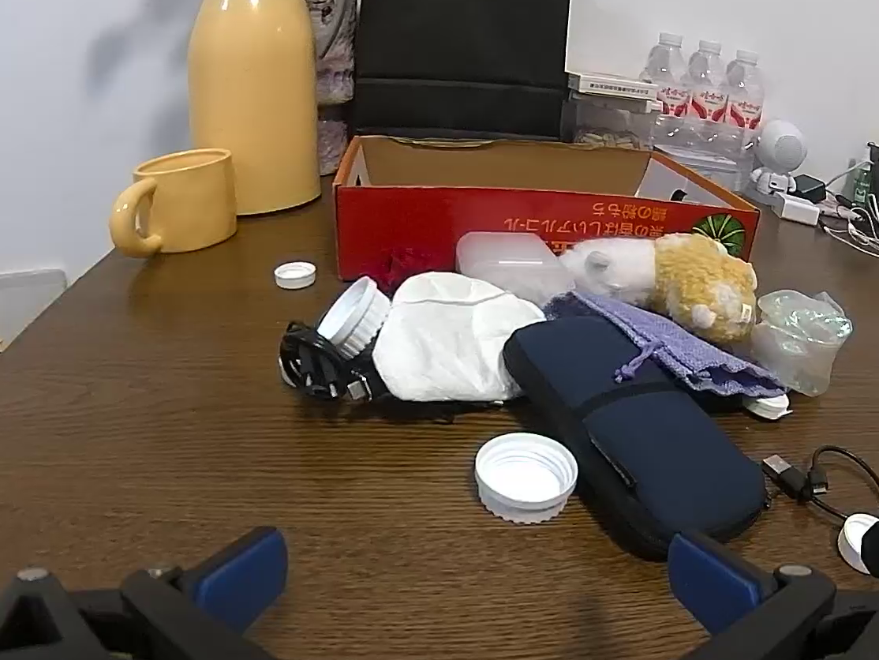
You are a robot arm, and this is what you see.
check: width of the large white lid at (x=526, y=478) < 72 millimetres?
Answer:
yes
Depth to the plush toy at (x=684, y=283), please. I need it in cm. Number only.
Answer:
33.1
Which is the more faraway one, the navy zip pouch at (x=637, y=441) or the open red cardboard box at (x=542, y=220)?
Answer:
open red cardboard box
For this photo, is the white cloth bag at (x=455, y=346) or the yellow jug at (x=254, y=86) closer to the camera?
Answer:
white cloth bag
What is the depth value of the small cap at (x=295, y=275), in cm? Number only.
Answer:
39.8
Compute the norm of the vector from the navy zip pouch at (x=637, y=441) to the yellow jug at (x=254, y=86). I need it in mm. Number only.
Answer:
487
